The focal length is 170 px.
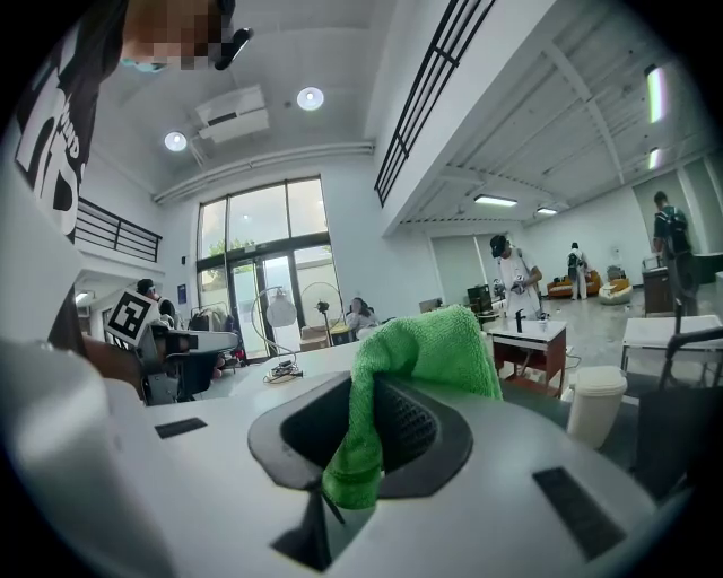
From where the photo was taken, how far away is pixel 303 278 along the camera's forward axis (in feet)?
12.54

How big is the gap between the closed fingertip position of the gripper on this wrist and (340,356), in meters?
0.87

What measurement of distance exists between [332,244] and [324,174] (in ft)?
6.43

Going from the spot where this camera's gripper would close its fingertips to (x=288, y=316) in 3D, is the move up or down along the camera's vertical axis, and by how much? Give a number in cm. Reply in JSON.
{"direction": "down", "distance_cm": 7.1}

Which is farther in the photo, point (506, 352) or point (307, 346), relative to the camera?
point (307, 346)

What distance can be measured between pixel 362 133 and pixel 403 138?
6.179 ft

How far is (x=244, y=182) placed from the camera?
3.40m

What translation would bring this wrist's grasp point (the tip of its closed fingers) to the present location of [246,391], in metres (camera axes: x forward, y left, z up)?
(0.432, 0.446, -0.349)

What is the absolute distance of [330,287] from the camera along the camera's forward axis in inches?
151.64

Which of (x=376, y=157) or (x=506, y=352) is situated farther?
(x=376, y=157)

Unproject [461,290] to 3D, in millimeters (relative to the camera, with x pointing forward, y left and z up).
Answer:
(4123, -2601, -47)

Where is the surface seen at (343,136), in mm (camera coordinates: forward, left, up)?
(3440, 455, 3841)

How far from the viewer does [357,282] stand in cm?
372.7

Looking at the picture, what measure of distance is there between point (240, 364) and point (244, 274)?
2.10m

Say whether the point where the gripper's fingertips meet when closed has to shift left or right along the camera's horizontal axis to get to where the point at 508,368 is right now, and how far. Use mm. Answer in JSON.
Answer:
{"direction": "right", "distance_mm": 1740}

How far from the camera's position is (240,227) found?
364.4cm

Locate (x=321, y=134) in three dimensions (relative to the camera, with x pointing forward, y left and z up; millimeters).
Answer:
(3350, 1014, 3839)

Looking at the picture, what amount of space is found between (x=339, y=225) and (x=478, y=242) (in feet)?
13.08

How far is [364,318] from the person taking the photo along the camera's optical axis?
8.956ft

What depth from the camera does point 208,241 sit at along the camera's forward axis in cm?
345.8

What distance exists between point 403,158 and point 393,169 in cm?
47.0

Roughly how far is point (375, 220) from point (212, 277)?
4.23 m

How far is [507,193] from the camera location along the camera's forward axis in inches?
105.06

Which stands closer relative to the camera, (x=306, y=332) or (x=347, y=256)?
(x=306, y=332)

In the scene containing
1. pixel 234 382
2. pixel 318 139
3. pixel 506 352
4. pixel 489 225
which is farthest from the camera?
pixel 489 225

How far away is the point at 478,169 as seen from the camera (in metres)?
2.07

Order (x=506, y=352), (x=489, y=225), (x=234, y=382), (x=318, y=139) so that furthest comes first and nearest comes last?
(x=489, y=225) > (x=318, y=139) > (x=234, y=382) > (x=506, y=352)
